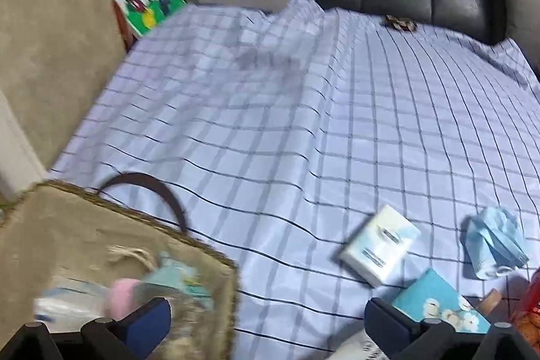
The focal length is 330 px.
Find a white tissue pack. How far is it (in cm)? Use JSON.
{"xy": [387, 236], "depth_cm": 30.7}
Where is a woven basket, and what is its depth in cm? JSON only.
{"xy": [59, 230], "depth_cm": 22.3}
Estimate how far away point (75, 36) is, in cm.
43.7
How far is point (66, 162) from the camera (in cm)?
45.5
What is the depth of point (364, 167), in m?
0.380
